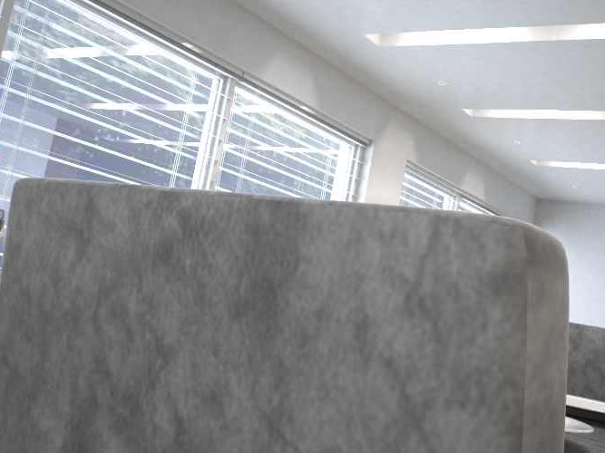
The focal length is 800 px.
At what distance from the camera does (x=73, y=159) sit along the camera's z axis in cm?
435

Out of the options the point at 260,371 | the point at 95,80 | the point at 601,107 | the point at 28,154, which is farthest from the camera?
the point at 601,107

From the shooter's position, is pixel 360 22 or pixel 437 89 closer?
pixel 360 22

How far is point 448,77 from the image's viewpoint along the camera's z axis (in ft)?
19.3

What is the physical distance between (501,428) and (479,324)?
0.13 feet

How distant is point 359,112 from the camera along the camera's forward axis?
6.48m

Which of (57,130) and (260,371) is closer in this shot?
(260,371)

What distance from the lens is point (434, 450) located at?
0.32 meters

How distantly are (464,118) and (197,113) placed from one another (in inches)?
110

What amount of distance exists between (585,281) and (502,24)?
19.2 ft

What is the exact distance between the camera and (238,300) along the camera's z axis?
394 mm

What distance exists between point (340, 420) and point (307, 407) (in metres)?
0.02

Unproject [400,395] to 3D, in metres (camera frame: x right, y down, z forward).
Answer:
(0.04, 0.07, 0.33)

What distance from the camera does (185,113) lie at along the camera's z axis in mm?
5043

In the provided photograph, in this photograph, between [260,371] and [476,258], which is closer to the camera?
[476,258]

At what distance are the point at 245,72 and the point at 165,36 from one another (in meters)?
0.73

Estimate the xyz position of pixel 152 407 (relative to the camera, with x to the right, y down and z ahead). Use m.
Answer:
(-0.08, 0.10, 0.43)

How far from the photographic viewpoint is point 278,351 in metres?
0.38

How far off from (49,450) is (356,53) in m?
5.43

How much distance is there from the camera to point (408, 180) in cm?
766

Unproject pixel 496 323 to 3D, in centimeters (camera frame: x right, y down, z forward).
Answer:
(7, 4, 31)

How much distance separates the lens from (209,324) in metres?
0.41

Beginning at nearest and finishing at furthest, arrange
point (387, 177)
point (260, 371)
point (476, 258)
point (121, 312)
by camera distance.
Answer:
point (476, 258), point (260, 371), point (121, 312), point (387, 177)
